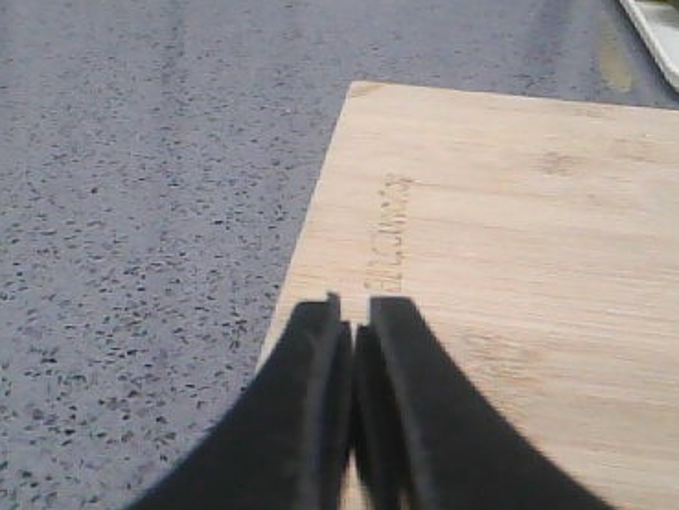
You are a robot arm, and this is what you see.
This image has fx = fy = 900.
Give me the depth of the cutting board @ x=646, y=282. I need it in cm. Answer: Roughly 25.3 cm.
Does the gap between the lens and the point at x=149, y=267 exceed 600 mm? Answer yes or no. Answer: No.
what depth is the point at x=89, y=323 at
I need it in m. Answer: Roughly 0.251 m.
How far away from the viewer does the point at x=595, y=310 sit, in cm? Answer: Roughly 24.0 cm.
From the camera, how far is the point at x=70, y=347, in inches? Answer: Roughly 9.5 in.
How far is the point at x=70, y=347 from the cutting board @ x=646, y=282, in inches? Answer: Roughly 6.2 in.
